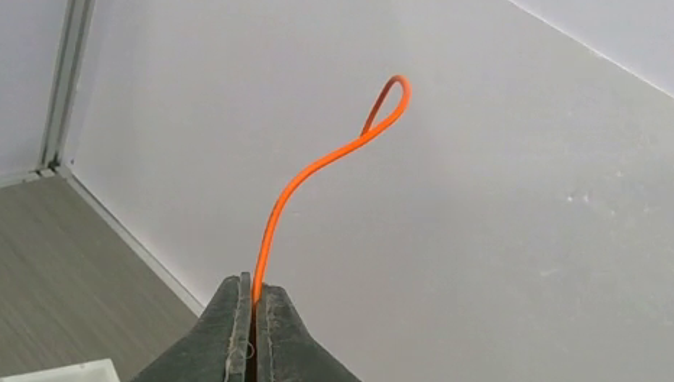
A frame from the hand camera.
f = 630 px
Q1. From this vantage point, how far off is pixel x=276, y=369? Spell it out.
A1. three inches

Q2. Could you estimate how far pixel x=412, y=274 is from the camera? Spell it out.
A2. twenty-nine inches

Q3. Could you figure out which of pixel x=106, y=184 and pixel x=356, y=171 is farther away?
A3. pixel x=106, y=184

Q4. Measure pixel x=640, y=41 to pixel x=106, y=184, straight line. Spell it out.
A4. thirty-two inches

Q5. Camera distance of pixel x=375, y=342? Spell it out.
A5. thirty-one inches

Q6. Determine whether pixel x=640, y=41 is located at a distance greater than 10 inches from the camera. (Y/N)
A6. Y

